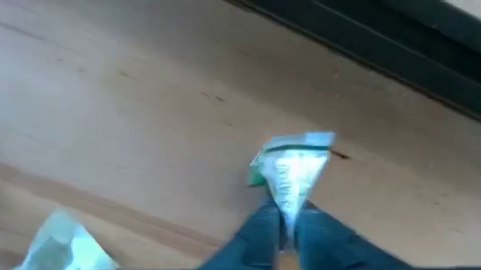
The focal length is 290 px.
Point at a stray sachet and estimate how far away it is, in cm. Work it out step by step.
Position in the image: (289, 161)
Opposite edges: (250, 166), (310, 191)
Span in the image = sqrt((310 - 250)^2 + (191 - 166)^2) = 65 px
Physical span ≈ 2.3 cm
Distance from the camera = focal length * physical span / span in the image = 290 * 2.3 / 65 = 10.3 cm
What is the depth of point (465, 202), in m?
0.108
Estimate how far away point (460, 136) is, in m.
0.099
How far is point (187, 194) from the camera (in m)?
0.109
